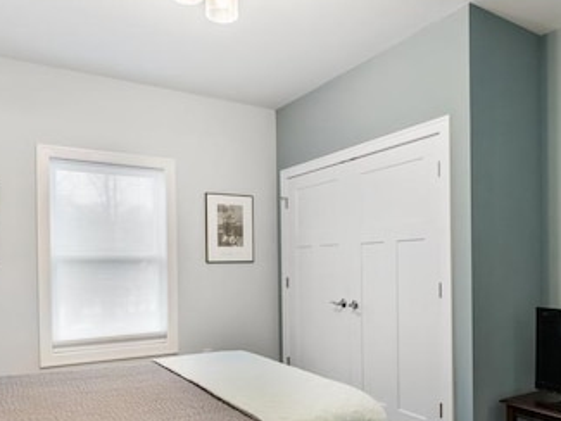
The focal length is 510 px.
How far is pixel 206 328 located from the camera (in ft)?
13.5

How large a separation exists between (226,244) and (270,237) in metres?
0.43

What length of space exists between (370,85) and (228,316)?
215 cm

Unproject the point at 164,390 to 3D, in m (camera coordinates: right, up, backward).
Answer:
(-0.51, -0.80, -2.18)

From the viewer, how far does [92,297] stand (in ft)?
12.3

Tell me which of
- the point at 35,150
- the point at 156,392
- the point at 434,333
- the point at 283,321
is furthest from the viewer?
the point at 283,321

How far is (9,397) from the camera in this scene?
2.14m

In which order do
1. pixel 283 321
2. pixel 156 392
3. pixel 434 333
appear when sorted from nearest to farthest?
1. pixel 156 392
2. pixel 434 333
3. pixel 283 321

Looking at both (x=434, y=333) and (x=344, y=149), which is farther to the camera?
(x=344, y=149)

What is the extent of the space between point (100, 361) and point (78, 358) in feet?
0.52

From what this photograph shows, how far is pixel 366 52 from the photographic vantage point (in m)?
3.52

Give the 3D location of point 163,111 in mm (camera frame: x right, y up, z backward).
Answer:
(-912, 760, -4141)

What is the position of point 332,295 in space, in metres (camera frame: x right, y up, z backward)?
(0.40, -0.66, -3.81)

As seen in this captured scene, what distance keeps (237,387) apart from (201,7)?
2.06 meters

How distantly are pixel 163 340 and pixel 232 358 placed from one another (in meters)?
1.30

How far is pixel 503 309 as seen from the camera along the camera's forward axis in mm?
2860

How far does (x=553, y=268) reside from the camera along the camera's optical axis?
3.06 meters

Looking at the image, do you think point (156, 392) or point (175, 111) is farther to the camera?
point (175, 111)

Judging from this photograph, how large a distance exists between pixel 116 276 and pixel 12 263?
0.69 metres

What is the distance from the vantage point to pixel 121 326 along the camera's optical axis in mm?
3831

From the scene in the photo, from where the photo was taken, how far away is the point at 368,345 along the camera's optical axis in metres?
3.46

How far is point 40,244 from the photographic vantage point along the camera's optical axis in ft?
11.7

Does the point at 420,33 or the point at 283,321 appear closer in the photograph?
the point at 420,33
